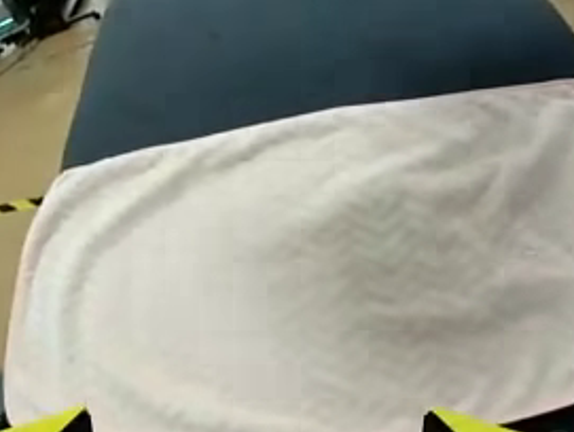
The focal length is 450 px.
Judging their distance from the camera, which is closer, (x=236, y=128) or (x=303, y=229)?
(x=303, y=229)

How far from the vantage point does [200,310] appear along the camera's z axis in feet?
1.230

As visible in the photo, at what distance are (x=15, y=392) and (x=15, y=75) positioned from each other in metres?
2.010

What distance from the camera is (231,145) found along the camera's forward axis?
0.451 metres

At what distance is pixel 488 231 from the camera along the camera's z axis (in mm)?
373

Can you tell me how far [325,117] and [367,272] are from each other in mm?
172

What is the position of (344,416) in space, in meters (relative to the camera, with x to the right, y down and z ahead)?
(0.046, 0.152, 0.318)

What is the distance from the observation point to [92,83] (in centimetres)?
55.7

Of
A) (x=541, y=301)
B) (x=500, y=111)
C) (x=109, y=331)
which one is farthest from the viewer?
(x=500, y=111)

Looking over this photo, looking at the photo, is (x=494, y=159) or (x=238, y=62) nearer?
(x=494, y=159)

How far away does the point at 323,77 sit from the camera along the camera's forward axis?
1.605ft

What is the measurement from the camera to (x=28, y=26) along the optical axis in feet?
6.196

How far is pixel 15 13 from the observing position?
71.68 inches

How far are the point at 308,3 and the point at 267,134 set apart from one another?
24.0 cm

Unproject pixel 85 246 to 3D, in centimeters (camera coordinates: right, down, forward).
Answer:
(-20.0, 2.9, 41.6)

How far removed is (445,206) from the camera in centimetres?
39.0

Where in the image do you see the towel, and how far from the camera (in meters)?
(361, 280), 0.370 meters

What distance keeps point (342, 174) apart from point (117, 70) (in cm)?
35.1
